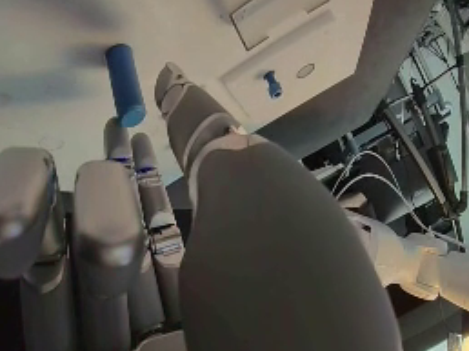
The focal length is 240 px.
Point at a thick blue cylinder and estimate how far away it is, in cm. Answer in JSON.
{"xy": [122, 68], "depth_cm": 12.3}
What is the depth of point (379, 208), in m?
1.355
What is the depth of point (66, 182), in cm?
25.5
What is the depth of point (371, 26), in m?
0.215
